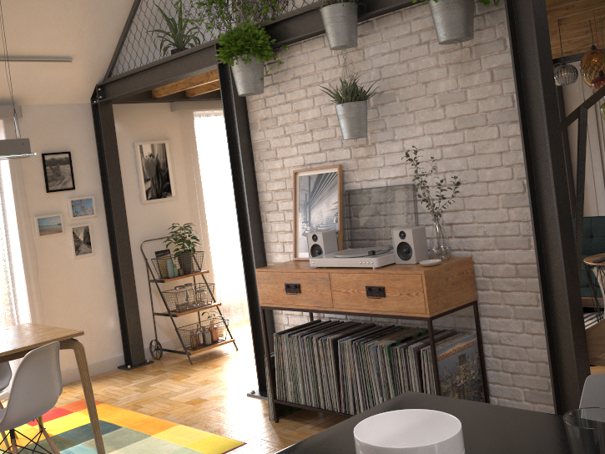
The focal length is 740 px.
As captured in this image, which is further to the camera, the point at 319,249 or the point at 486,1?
the point at 319,249

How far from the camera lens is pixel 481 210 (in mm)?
3933

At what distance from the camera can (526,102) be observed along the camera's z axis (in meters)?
3.62

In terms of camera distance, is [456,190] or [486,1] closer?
[486,1]

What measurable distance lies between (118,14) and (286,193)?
223 cm

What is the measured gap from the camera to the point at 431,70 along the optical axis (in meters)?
4.02

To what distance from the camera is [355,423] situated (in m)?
1.76

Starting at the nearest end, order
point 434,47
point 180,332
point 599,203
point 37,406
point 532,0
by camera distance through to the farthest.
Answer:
1. point 532,0
2. point 37,406
3. point 434,47
4. point 180,332
5. point 599,203

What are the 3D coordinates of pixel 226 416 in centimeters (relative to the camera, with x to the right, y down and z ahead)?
(-50, 123, 487)

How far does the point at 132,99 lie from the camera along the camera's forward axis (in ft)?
21.7

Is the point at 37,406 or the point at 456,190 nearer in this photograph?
the point at 37,406

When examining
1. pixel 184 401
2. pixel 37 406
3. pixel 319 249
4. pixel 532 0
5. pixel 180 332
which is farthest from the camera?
pixel 180 332

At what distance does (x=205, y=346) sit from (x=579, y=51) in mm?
4823

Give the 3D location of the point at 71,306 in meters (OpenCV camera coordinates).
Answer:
(-1.98, 0.68, 6.28)

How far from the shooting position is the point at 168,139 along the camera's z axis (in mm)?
7028

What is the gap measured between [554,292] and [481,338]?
51 cm

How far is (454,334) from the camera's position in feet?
13.4

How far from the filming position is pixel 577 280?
3.63 metres

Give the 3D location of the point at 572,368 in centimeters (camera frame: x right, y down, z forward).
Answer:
(129, 67, 366)

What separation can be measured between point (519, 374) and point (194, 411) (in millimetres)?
2220

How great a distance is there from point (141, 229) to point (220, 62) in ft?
7.42

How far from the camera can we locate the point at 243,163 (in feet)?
16.7

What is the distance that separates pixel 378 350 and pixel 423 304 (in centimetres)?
43
